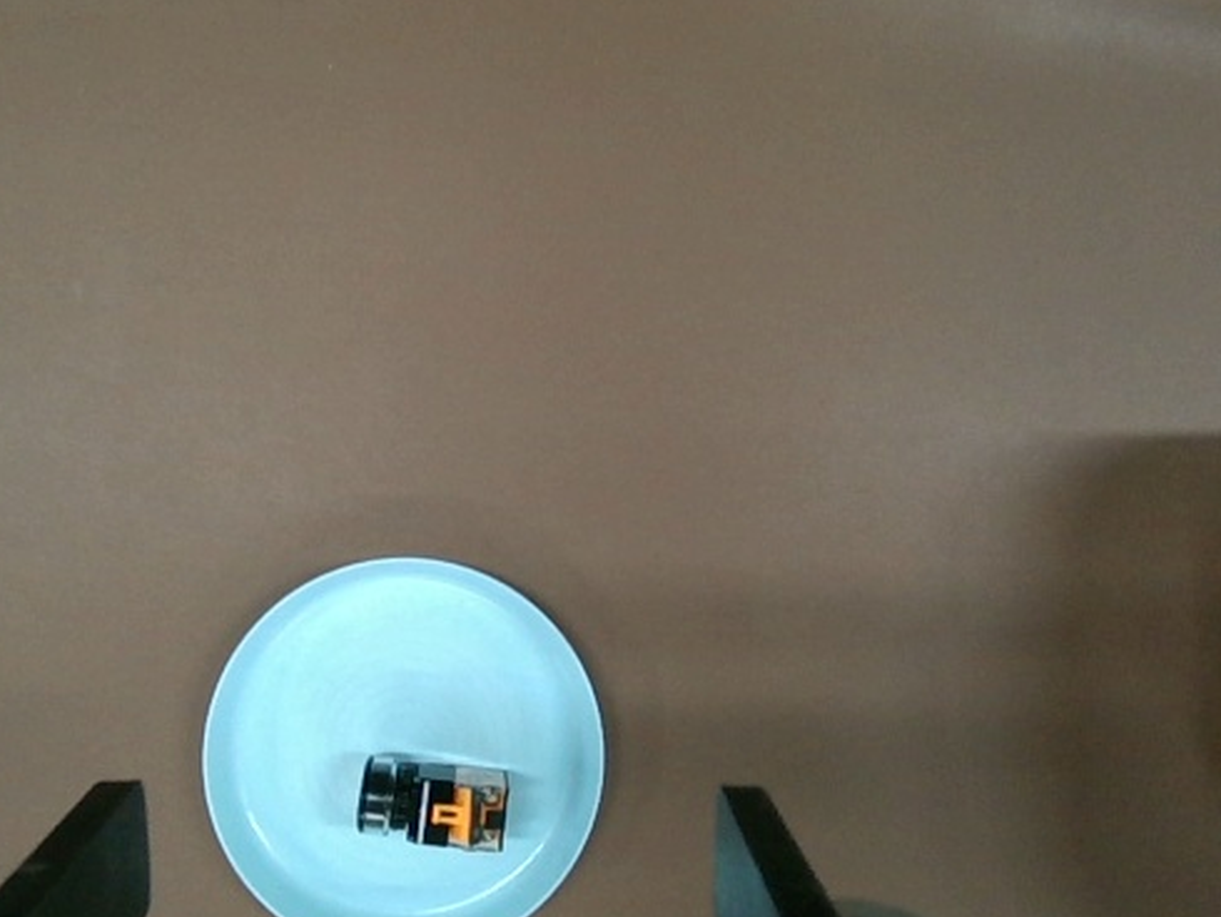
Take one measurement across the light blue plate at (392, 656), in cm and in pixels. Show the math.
Real span ≈ 18.5 cm
Edge pixels: (205, 760), (601, 760)
Span in the image = 601 - 205 = 396 px
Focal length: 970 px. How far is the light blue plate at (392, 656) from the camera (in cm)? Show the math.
Distance = focal length * real span / span in the image = 970 * 18.5 / 396 = 45.3 cm
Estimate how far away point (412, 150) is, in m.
0.475
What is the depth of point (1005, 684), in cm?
47.1
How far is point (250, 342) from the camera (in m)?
0.470
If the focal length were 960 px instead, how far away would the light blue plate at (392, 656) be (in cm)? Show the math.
Distance = focal length * real span / span in the image = 960 * 18.5 / 396 = 44.8 cm
